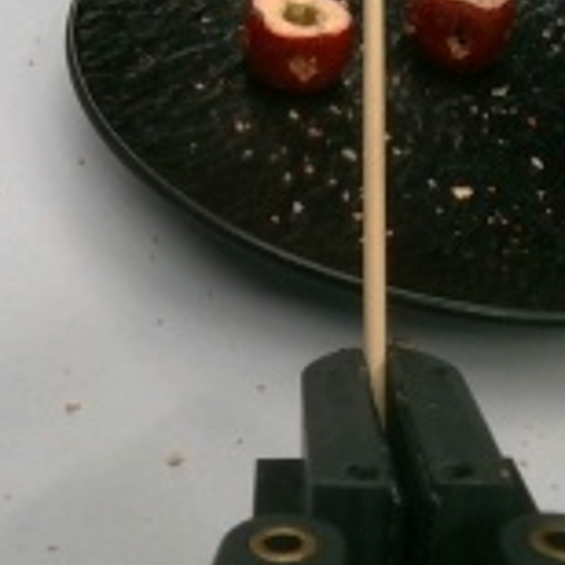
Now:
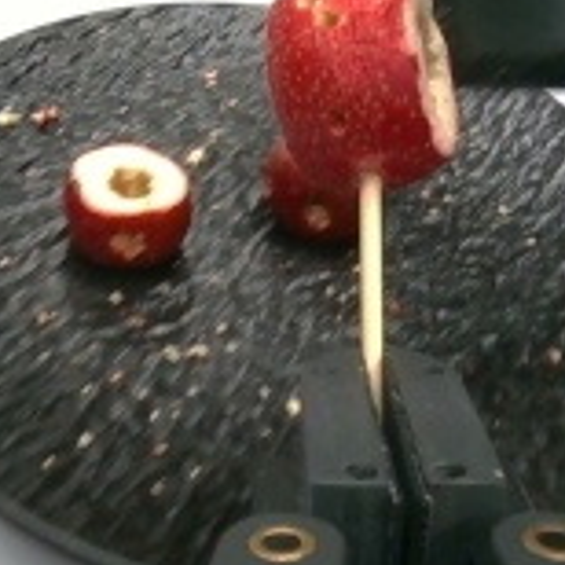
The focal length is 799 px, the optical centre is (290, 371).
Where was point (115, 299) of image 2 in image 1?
[293, 116]
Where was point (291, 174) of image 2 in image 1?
[436, 6]
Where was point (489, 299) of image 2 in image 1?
out of view
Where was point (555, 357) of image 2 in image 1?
out of view
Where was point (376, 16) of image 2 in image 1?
out of view
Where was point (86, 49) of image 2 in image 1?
out of view
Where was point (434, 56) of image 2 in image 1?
out of view
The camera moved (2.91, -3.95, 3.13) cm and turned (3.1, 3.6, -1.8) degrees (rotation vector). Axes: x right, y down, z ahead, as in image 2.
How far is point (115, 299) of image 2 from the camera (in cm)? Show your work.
Match in image 1: (293, 116)
Lens distortion: small
Corrected for the turn = (293, 116) rotated by (-3.1, -3.6, 1.8) degrees = (250, 162)
Disparity in y = 162 - 299 = -137 px
Pixels from centre = 162 - 371 = -209 px
Depth = (focal length * move down - pixels from centre * move ahead) / disparity = (799 * (-3.95) - (-209) * 3.13) / (-137) = (-3156.05 - (-654.17)) / (-137) = -2501.88 / (-137) = 18.3 cm
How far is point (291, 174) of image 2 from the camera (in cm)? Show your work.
Match in image 1: (436, 6)
Lens distortion: small
Corrected for the turn = (436, 6) rotated by (-3.1, -3.6, 1.8) degrees = (392, 64)
Disparity in y = 64 - 174 = -110 px
Pixels from centre = 64 - 371 = -307 px
Depth = (focal length * move down - pixels from centre * move ahead) / disparity = (799 * (-3.95) - (-307) * 3.13) / (-110) = (-3156.05 - (-960.91)) / (-110) = -2195.14 / (-110) = 20.0 cm
